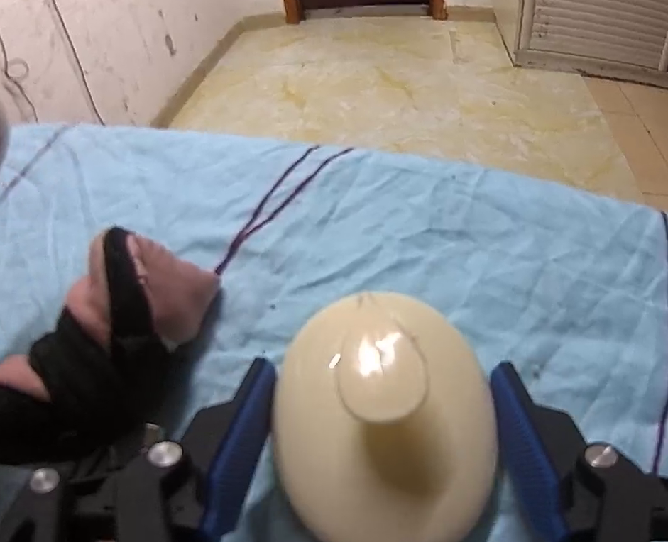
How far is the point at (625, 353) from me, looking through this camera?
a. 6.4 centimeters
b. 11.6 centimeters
b.
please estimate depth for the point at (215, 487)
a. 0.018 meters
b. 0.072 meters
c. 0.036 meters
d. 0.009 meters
b.
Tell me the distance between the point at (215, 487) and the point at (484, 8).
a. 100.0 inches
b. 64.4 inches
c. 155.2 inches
a.
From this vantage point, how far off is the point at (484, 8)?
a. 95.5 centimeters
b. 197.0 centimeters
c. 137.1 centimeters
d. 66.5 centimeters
b.
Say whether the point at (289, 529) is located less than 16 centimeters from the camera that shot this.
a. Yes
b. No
a.
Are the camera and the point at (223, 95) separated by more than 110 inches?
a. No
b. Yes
a.
